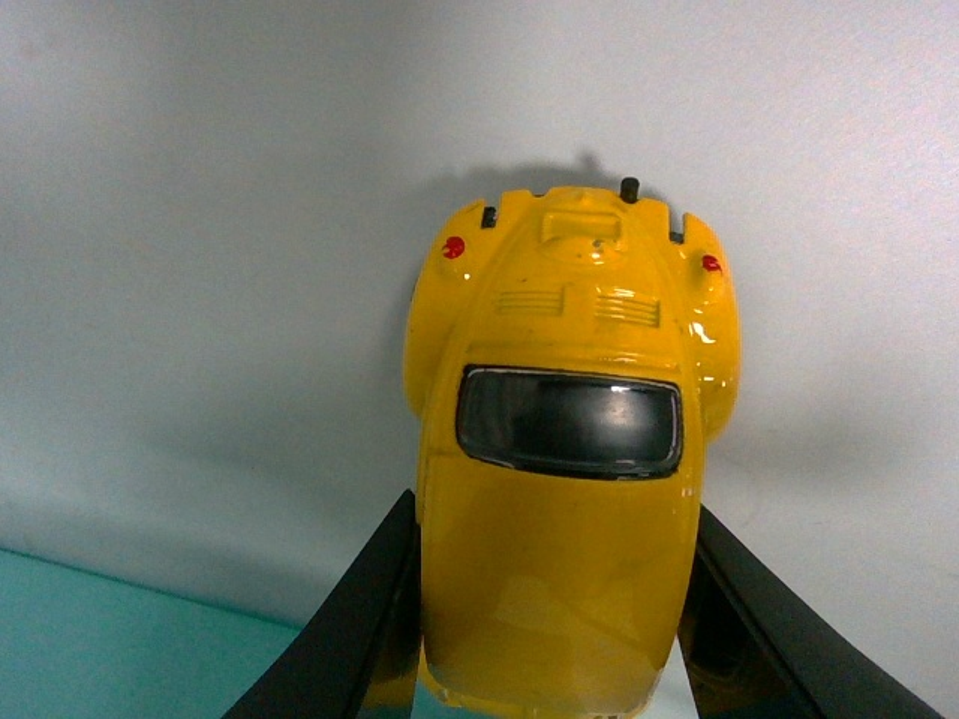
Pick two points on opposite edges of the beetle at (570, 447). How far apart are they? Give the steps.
Physical size ≈ 3.5 cm
Edges: (420, 447), (705, 447)
Apparent size = 705 − 420 = 285 px
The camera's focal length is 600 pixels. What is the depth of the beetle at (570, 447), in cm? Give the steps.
Depth = focal length × physical size ÷ apparent size = 600 × 3.5 ÷ 285 = 7.4 cm
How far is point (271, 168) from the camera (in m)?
0.101
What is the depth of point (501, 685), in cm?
7.7
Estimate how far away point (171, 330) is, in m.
0.121
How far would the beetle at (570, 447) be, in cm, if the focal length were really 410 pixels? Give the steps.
Depth = focal length × physical size ÷ apparent size = 410 × 3.5 ÷ 285 = 5.0 cm
